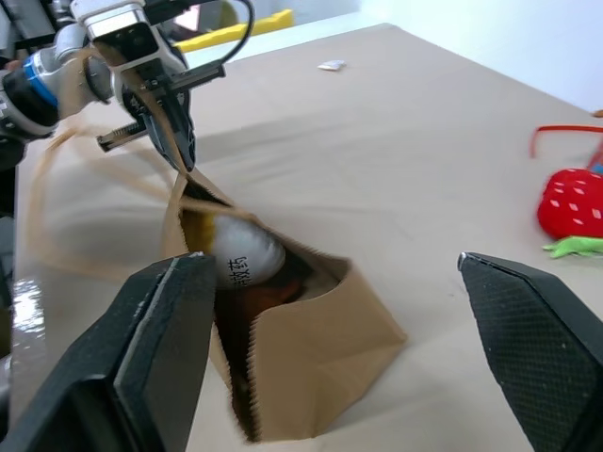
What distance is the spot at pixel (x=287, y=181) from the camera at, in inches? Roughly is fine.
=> 17 inches.
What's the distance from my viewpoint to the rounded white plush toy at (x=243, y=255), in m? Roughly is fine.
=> 0.26 meters.
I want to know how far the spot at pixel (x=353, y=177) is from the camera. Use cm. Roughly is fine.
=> 42 centimeters.
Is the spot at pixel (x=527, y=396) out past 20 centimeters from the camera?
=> No.
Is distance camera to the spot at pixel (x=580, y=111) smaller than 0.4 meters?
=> No.
